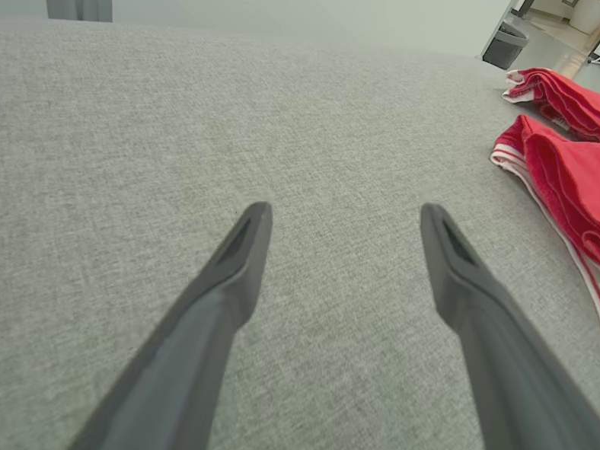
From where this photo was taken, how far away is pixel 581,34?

about 358.5 centimetres

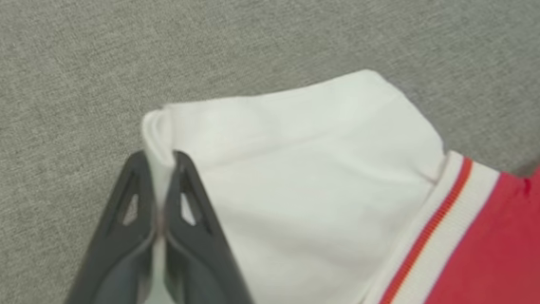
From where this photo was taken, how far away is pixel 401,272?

about 16.6 centimetres

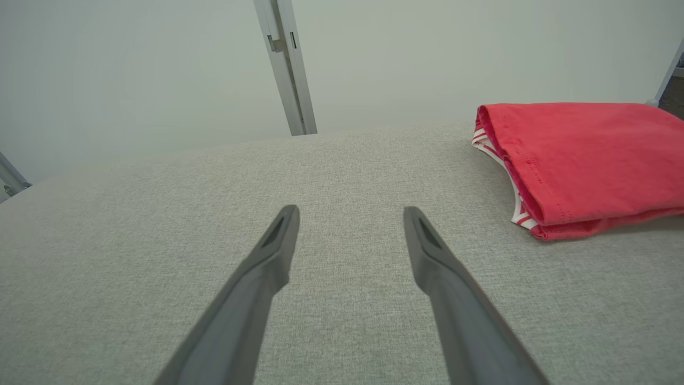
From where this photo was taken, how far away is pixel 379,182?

about 28.8 centimetres

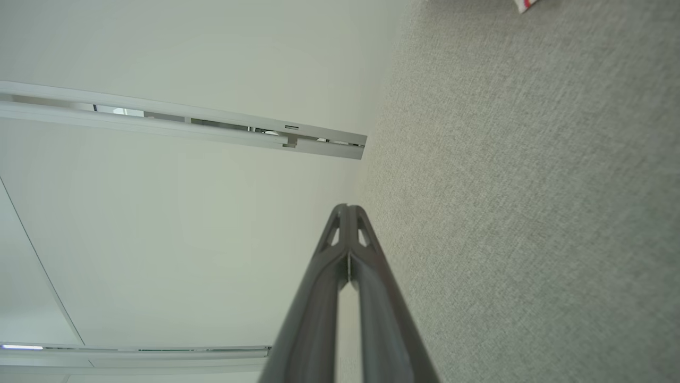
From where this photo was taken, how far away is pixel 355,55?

about 61.9 centimetres

